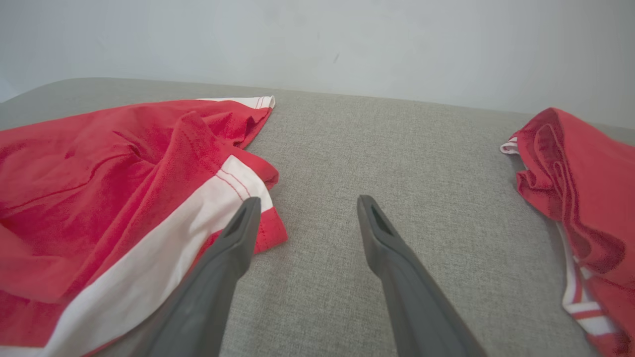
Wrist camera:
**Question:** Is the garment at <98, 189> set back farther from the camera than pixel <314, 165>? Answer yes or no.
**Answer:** no

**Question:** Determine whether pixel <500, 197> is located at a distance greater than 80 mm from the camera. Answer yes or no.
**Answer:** yes

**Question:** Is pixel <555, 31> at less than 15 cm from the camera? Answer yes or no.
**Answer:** no

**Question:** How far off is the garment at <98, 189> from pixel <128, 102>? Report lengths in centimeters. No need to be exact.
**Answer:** About 26 cm.

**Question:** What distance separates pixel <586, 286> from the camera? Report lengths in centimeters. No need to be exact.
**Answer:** That's 12 cm.

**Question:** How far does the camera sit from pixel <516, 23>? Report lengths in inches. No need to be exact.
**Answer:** About 13 in.

